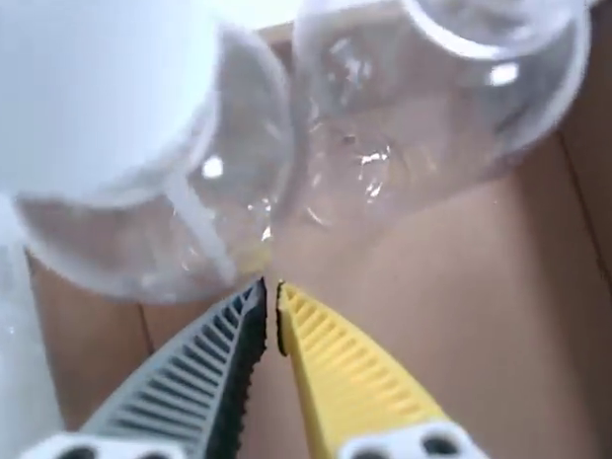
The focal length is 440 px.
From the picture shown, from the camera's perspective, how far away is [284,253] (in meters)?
0.143

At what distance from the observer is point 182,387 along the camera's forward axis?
89mm

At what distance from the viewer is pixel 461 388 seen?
0.463ft

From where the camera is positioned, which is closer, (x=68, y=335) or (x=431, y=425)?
(x=431, y=425)

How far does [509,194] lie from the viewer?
15.1cm

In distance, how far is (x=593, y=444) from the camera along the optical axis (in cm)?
14.1

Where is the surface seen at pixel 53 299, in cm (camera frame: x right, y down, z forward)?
(-7.7, 2.1, 13.6)

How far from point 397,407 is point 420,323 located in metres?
0.061

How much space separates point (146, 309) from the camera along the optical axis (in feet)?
0.448

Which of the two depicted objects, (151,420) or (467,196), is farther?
(467,196)

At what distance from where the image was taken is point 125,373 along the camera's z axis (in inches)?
5.25

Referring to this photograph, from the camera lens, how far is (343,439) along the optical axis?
7.8 centimetres

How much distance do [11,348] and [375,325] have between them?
11.2 cm

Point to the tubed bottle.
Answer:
[134, 216]

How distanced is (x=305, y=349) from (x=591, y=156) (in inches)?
4.39

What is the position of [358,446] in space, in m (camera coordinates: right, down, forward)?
(0.009, 0.036, 0.074)

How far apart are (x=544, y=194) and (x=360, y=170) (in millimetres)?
63
